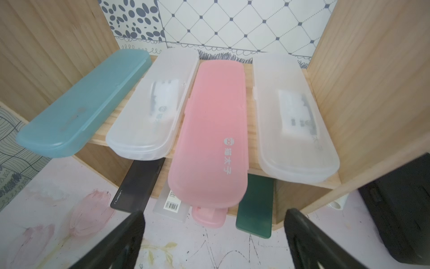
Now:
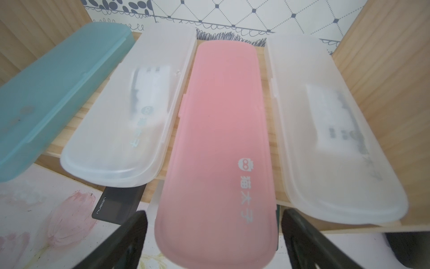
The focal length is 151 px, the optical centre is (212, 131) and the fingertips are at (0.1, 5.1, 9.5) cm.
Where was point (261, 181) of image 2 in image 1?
[239, 151]
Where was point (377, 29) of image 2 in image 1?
[329, 48]
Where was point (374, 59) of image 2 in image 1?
[328, 70]
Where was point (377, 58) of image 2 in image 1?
[329, 69]
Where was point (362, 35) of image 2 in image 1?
[322, 53]
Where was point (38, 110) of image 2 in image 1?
[88, 109]
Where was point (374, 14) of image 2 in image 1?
[328, 37]
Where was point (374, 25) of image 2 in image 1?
[328, 45]
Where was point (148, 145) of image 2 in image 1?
[163, 131]
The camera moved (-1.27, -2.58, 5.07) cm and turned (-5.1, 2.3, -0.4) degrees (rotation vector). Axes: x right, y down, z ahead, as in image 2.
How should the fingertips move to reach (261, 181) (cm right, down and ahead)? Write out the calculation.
In image 1: (239, 151)
Lens distortion: small
Corrected for the turn = (239, 151) rotated by (5.1, -2.3, 0.4) degrees = (233, 138)
Shift in y = 138 − 181 = -43 px
Pixels from centre = 138 − 131 = 7 px
Depth = (focal length × move down − pixels from centre × move ahead) ÷ shift = (151 × (-2.58) − 7 × 5.07) ÷ (-43) = (-389.58 − 35.49) ÷ (-43) = -425.07 ÷ (-43) = 9.9 cm
Right of the camera ≈ 3.2 cm
Down from the camera ≈ 3.1 cm
Offset = (right, down, depth) − fingertips = (3.2, 3.1, 9.9) − (0.1, 5.1, 9.5) = (3.1, -2.0, 0.4) cm
If I closed now, would that point be between the fingertips? maybe
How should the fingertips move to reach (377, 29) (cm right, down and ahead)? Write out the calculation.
In image 1: (329, 48)
Lens distortion: small
Corrected for the turn = (329, 48) rotated by (5.1, -2.3, 0.4) degrees = (326, 33)
Shift in x = 326 − 377 = -51 px
Pixels from centre = 326 − 212 = 114 px
Depth = (focal length × move right − pixels from centre × move ahead) ÷ shift = (151 × (-1.27) − 114 × 5.07) ÷ (-51) = (-191.77 − 577.98) ÷ (-51) = -769.75 ÷ (-51) = 15.1 cm
Right of the camera ≈ 16.6 cm
Down from the camera ≈ -9.6 cm
Offset = (right, down, depth) − fingertips = (16.6, -9.6, 15.1) − (0.1, 5.1, 9.5) = (16.5, -14.7, 5.6) cm
If I closed now, would that point be between the fingertips? no
